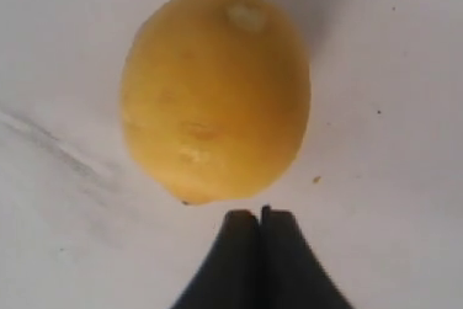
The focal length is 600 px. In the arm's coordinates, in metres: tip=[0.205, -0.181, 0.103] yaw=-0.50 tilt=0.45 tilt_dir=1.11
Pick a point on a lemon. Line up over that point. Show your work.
Lemon: at (217, 97)
Spot straight below the gripper: (260, 208)
Offset right in the image ≈ -0.011 m
Offset up in the image ≈ 0.034 m
Image right, in the arm's axes = (cos(yaw), sin(yaw)) = (cos(-0.50), sin(-0.50)) = (0.878, -0.479)
Image up, in the arm's axes = (-sin(yaw), cos(yaw)) = (0.479, 0.878)
Move = offset right × image right + offset up × image up = -0.011 × (0.878, -0.479) + 0.034 × (0.479, 0.878) = (0.007, 0.035) m
Goal = tip + move = (0.205, -0.181) + (0.007, 0.035) = (0.212, -0.146) m
Distance to move = √(0.007² + 0.035²) = 0.036 m
Lined up before moving (within 0.02 m)? 0.036 ≥ 0.02, so no
